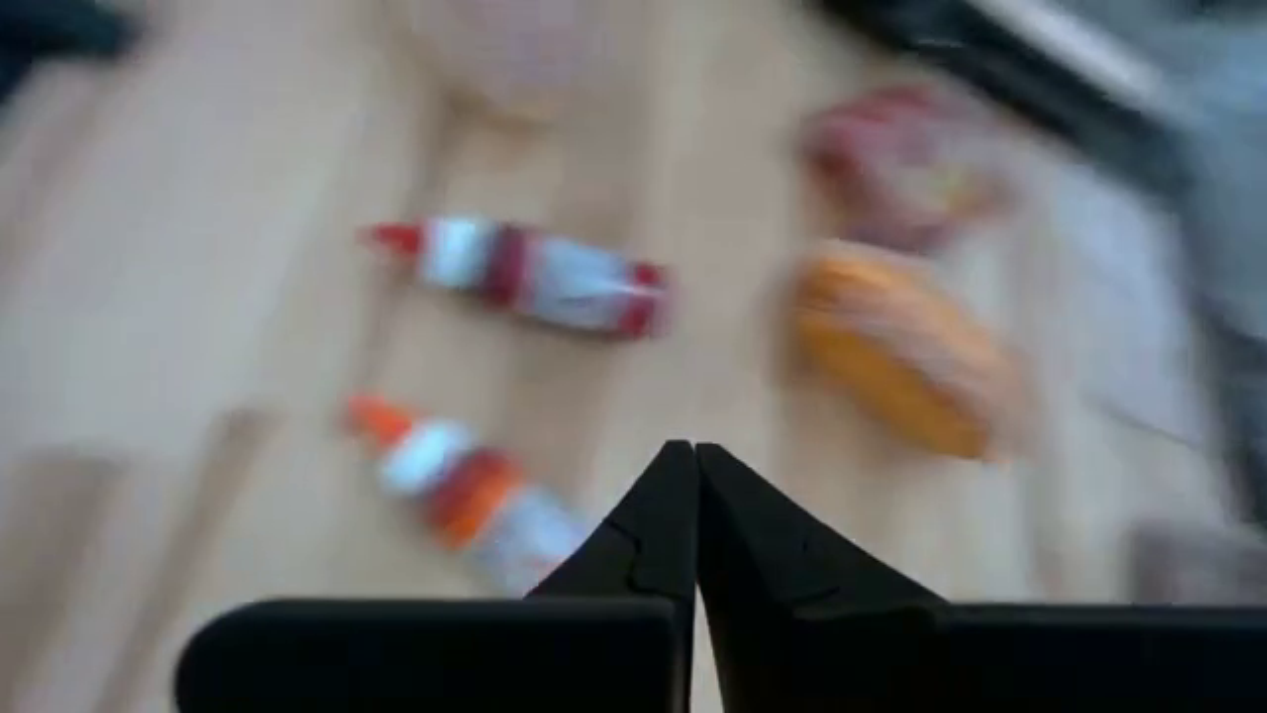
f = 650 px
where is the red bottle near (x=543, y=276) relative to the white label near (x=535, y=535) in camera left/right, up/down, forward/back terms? Right 0.0 centimeters / up 9.7 centimeters / forward 2.0 centimeters.
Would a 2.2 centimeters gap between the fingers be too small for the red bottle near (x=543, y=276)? Yes.
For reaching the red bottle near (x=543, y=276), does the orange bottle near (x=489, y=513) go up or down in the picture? Up.
